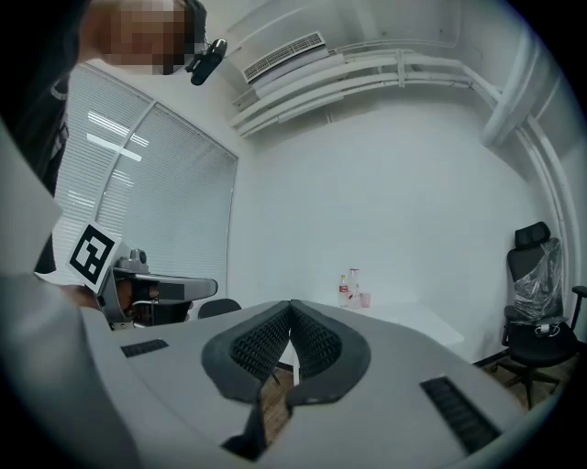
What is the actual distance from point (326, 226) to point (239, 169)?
52.11 inches

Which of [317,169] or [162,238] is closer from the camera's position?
[162,238]

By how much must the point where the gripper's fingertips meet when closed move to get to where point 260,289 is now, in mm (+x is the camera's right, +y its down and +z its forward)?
(-316, 553, 1268)

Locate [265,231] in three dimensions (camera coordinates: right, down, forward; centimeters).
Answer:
(-29.1, -1.3, 152.1)

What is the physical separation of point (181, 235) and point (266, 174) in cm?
124.7

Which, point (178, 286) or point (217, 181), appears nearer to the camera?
point (178, 286)

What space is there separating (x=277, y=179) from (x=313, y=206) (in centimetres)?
62.5

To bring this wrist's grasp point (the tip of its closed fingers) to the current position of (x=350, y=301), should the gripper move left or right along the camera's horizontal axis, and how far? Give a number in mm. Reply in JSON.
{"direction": "right", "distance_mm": 453}

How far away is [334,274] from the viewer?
3.568ft

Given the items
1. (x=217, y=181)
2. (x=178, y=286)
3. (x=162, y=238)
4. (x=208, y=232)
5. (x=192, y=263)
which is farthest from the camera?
(x=217, y=181)

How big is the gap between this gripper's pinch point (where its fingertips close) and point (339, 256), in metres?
1.083

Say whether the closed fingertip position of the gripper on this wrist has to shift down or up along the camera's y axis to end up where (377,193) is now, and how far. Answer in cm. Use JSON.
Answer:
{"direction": "up", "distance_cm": 38.7}

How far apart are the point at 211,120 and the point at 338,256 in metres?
2.149

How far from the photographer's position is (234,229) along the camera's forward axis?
147.0cm

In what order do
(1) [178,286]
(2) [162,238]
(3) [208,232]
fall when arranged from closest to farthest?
(1) [178,286] → (2) [162,238] → (3) [208,232]

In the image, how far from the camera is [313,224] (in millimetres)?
1273

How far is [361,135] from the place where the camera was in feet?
4.019

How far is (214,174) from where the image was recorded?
1.345m

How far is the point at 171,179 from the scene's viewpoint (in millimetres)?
949

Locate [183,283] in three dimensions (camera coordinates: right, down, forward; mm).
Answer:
(-129, 61, 135)

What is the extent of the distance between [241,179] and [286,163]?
60.9 centimetres

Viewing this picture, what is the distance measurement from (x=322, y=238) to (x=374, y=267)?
49.5 cm

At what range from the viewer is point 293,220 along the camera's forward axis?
1385 mm

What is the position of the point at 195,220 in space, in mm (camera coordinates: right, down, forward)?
(-891, -114, 1136)

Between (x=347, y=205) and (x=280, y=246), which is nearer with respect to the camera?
(x=347, y=205)

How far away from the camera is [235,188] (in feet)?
5.094

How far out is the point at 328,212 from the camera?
123.0cm
